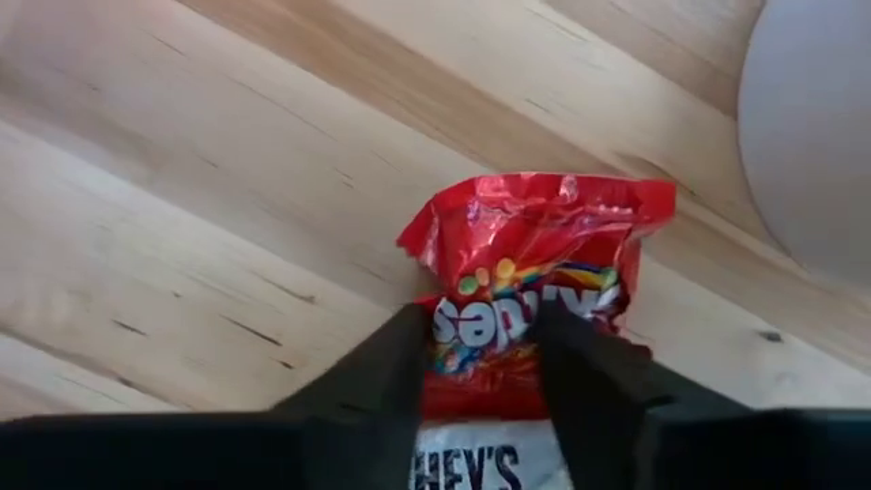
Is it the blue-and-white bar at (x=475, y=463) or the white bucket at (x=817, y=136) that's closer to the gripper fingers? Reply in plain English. It would be the blue-and-white bar.
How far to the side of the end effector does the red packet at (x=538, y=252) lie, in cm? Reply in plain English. It's 1.0 centimetres to the right.
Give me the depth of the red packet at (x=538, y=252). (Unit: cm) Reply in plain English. Close to 9.8 centimetres.
